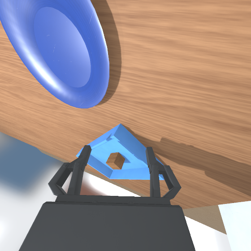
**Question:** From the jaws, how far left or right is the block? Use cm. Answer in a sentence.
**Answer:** The left/right gap between the gripper fingers and the block measures 1.4 cm left.

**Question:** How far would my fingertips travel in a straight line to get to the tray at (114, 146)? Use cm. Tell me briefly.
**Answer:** Distance from the fingertips to the tray: 9.4 cm.

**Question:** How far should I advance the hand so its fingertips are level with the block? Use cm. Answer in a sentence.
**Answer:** In the gripper's forward direction, the gap from the tips to the block measures 2.5 cm.

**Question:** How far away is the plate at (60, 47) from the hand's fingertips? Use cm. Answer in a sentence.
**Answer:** The plate lies roughly 15.4 cm from the fingertips.

